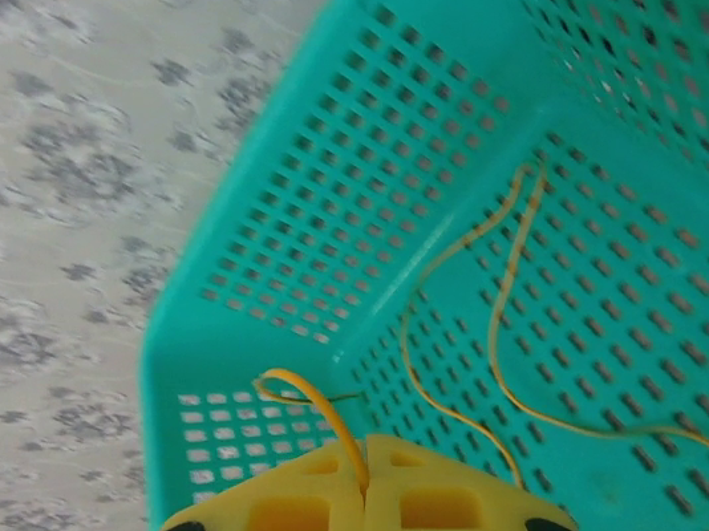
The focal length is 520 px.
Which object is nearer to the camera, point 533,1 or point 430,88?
point 533,1

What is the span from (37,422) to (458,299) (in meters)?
0.270

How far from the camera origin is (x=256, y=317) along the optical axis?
0.926ft

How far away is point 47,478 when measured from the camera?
355mm

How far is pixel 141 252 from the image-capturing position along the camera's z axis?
27.5cm

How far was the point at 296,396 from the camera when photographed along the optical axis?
0.942ft

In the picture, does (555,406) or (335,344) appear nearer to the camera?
(555,406)

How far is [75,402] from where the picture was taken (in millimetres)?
321

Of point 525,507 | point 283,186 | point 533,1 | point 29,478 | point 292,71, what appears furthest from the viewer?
point 29,478

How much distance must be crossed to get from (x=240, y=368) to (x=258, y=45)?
0.165m

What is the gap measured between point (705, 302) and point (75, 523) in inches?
17.50

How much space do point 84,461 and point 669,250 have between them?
0.375 metres

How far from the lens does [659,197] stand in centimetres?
19.0

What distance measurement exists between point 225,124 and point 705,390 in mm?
222

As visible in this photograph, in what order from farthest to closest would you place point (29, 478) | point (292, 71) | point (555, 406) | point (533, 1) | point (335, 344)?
point (29, 478) → point (335, 344) → point (292, 71) → point (555, 406) → point (533, 1)

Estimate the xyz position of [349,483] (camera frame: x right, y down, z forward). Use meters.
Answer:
(-0.001, 0.031, 0.073)

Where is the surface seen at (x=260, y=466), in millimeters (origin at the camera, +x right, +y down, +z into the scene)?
(-44, 95, 244)

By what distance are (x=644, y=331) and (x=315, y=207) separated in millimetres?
151

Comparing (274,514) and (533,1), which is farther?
(533,1)

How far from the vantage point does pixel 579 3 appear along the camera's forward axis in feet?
0.490

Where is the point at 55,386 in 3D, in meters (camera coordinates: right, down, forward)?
(-0.179, 0.073, 0.308)

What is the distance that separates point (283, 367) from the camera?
0.296m

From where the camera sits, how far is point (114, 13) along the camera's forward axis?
8.06 inches
